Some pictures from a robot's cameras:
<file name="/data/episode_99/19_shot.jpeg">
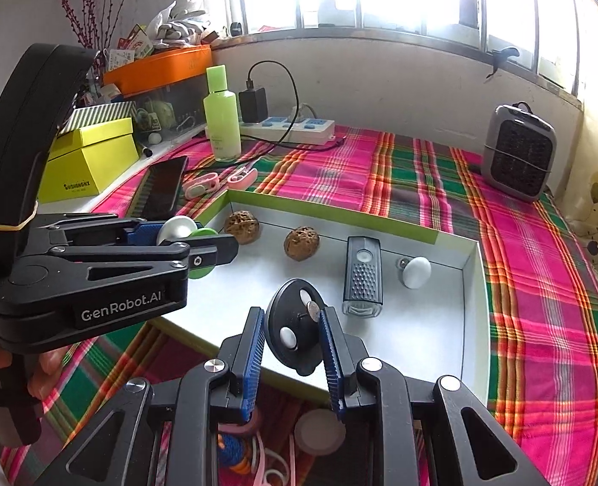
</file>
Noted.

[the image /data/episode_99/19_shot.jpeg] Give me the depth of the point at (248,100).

Approx. 43.0 centimetres

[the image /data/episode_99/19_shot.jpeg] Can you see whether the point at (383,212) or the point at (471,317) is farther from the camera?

The point at (383,212)

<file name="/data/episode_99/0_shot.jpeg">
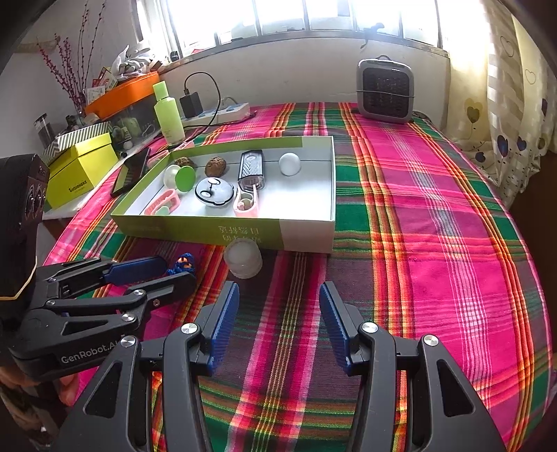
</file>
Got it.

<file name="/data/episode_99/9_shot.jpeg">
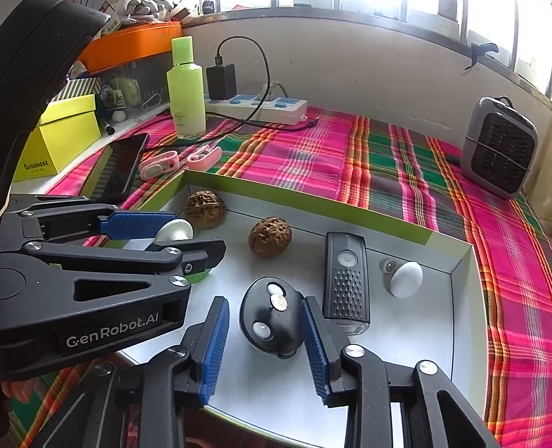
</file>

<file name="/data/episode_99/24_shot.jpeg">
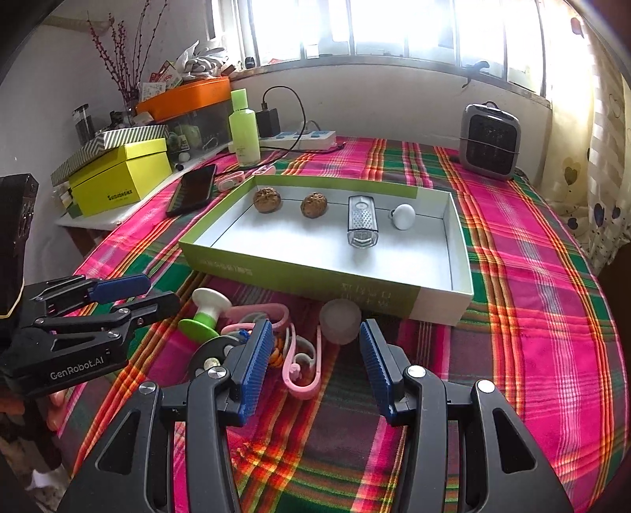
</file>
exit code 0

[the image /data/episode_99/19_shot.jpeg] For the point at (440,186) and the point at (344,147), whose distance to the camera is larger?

The point at (344,147)

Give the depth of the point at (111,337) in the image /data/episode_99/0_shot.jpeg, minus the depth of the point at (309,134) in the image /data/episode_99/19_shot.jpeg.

-34.7 centimetres

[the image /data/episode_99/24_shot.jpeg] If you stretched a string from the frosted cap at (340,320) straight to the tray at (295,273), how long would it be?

Approx. 4.4 centimetres

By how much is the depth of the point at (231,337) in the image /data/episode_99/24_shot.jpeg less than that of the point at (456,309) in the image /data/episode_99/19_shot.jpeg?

3.7 centimetres

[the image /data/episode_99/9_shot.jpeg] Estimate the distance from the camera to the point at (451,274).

Approx. 16.0 centimetres

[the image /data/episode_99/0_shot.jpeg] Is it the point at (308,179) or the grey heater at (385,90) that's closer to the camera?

The point at (308,179)

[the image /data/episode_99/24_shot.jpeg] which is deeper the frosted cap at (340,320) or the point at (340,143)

The point at (340,143)

